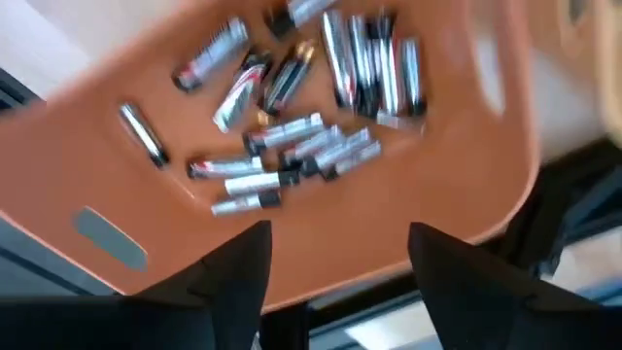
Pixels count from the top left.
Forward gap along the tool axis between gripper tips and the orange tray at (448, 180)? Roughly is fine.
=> Approximately 5 centimeters.
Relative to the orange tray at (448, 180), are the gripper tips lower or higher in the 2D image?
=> Lower.
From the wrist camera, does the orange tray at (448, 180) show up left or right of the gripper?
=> Right.
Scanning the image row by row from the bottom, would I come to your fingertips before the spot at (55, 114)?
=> Yes.
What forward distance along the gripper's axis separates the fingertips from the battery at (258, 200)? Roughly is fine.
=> Approximately 10 centimeters.
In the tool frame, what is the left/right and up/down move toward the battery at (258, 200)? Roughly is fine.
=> Left 5 centimeters, then down 3 centimeters.
